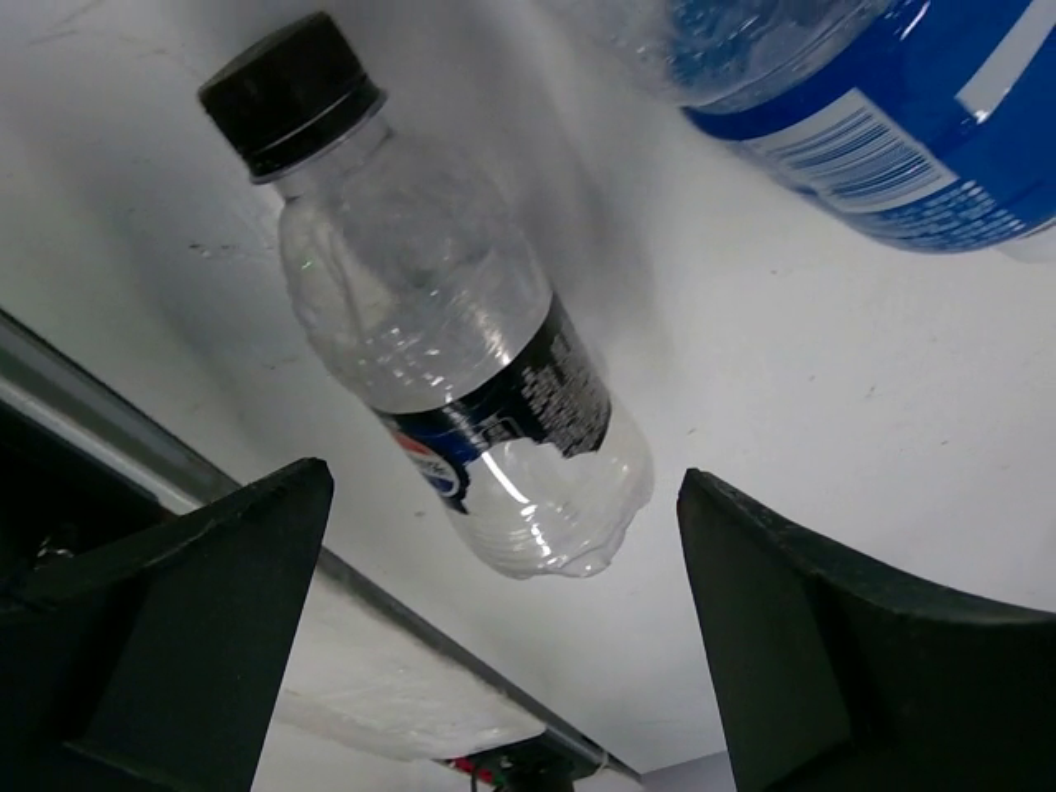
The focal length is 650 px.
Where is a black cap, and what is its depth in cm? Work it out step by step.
Pixel: (294, 91)
Opposite edges: (226, 138), (352, 53)
Span in pixels = sqrt((352 - 226)^2 + (138 - 53)^2) = 152 px
Real span: about 2.9 cm
Distance = focal length * real span / span in pixels = 650 * 2.9 / 152 = 12.4 cm
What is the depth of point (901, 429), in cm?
29.0
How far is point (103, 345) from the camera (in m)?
0.182
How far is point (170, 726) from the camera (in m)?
0.085
